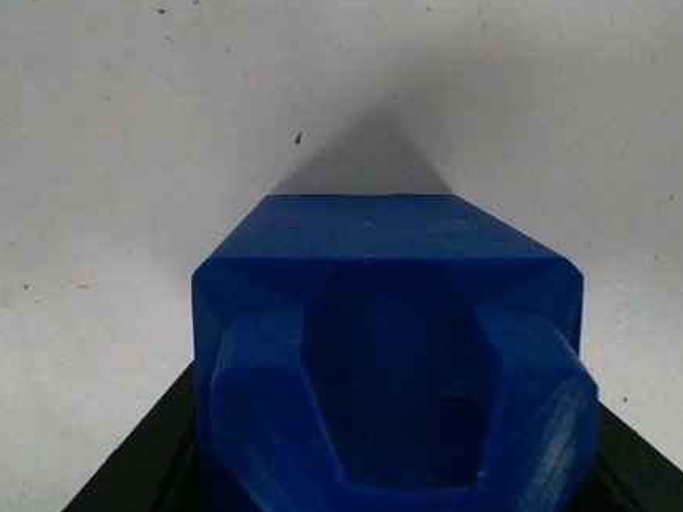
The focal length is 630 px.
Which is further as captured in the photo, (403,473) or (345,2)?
(345,2)

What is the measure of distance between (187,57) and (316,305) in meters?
0.090

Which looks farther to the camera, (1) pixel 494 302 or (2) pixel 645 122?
(2) pixel 645 122

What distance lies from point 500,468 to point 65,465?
13.2cm

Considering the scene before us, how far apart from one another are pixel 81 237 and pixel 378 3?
0.291 ft

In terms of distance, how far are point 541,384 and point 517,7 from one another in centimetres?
10.3

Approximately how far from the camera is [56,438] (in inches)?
6.18

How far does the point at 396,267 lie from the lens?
0.075m

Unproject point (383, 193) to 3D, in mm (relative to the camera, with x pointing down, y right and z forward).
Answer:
(-15, 10, 147)

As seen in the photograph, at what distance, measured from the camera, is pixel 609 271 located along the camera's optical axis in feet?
0.494

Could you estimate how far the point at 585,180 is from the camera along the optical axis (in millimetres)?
147

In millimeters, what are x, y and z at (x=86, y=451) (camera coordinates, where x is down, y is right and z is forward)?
(49, -65, 158)

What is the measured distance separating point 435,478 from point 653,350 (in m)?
0.100

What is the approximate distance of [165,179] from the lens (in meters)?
0.146

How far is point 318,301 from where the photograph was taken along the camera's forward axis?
0.075 m

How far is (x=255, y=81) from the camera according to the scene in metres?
0.142

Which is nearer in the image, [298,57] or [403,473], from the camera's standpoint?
[403,473]

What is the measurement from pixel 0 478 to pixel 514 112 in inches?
6.15

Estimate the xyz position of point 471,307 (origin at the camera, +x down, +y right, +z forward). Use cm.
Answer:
(0.6, 1.5, 7.5)

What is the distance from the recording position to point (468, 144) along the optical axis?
0.476 feet

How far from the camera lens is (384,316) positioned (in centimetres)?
7.6
